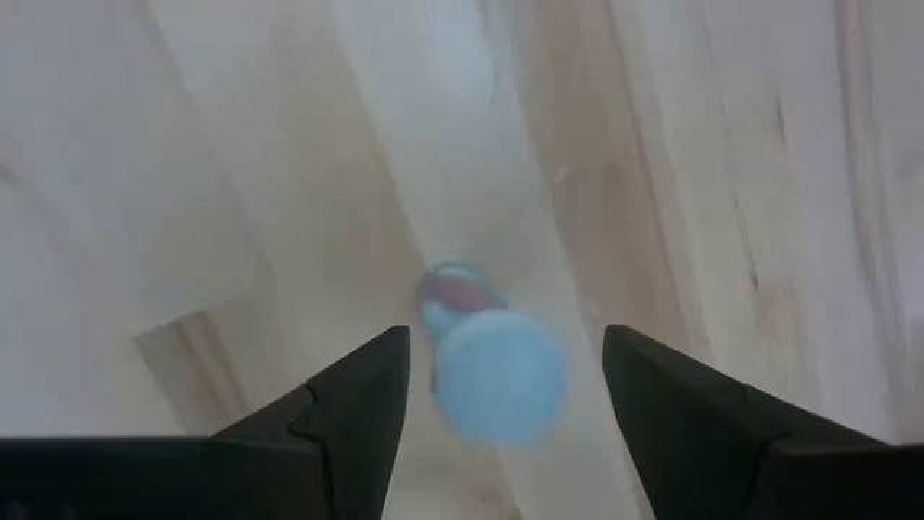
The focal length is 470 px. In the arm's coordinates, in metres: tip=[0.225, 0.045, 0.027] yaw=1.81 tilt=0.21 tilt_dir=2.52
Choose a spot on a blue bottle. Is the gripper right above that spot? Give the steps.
Blue bottle: pixel (491, 367)
Spot straight below the gripper: (510, 342)
Gap right in the picture: about -0.005 m
Gap up in the picture: about -0.004 m
Picture right, in the arm's axes = (cos(yaw), sin(yaw)) = (cos(1.81), sin(1.81)) = (-0.237, 0.972)
Picture up, in the arm's axes = (-sin(yaw), cos(yaw)) = (-0.972, -0.237)
Move = gap right * picture right + gap up * picture up = -0.005 * (-0.237, 0.972) + (-0.004) * (-0.972, -0.237) = (0.005, -0.004) m
Target = tip + move = (0.225, 0.045) + (0.005, -0.004) = (0.230, 0.041) m
Distance to move = sqrt(0.005^2 + (-0.004)^2) = 0.006 m
Lined up (within 0.02 m)? 0.006 < 0.02, so yes
